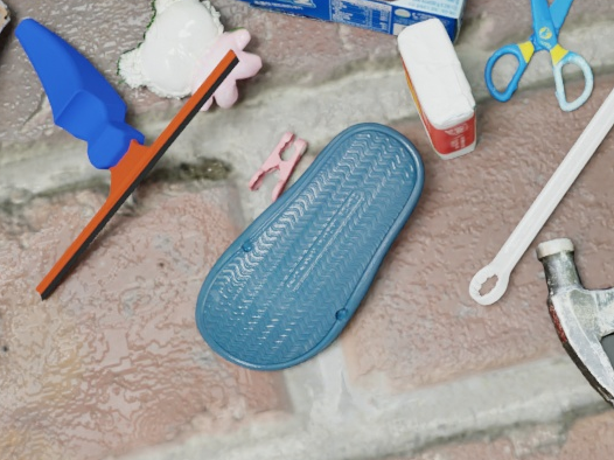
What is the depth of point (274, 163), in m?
0.82
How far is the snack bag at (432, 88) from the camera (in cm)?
78.6
